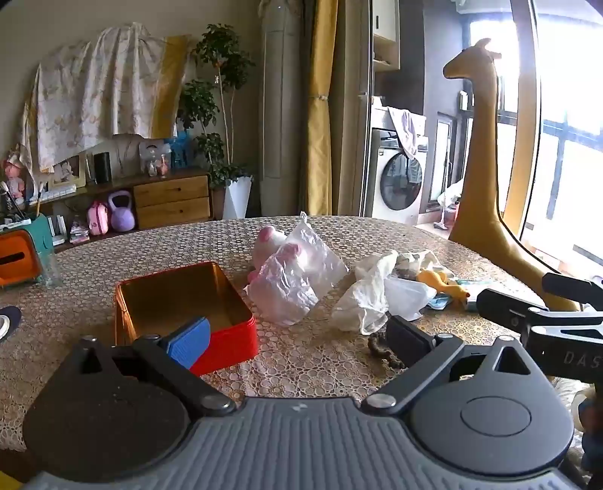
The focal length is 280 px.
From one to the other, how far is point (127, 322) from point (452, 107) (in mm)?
3003

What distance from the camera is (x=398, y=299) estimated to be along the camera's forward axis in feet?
1.476

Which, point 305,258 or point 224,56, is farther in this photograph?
point 224,56

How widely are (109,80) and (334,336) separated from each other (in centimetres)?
201.5

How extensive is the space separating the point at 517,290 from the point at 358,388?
47.4 cm

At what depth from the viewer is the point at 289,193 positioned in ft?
6.483

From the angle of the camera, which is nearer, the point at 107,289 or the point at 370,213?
the point at 107,289

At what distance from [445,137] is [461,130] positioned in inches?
12.38

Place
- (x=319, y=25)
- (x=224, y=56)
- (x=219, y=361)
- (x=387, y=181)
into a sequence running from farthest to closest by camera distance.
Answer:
(x=387, y=181)
(x=224, y=56)
(x=319, y=25)
(x=219, y=361)

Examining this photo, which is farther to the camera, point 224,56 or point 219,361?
point 224,56

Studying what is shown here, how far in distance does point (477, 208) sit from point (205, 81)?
5.748 ft

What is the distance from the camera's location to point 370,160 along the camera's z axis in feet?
6.305

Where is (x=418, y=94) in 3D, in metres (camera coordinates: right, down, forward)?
(1.047, -1.360, 2.025)

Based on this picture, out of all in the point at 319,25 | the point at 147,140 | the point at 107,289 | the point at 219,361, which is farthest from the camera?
the point at 147,140

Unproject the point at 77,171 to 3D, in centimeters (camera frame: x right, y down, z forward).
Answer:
(-156.2, -56.1, 148.1)

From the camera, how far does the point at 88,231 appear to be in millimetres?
1454

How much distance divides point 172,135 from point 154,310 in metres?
1.615

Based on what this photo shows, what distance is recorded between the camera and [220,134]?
5.976 ft

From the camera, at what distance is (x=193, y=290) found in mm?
464

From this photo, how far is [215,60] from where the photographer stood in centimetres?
151.1

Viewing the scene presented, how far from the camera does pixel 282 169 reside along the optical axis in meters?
1.886

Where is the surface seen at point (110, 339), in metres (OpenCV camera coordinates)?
(-0.292, 0.138, 0.353)

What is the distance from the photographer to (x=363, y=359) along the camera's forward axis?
1.170 ft
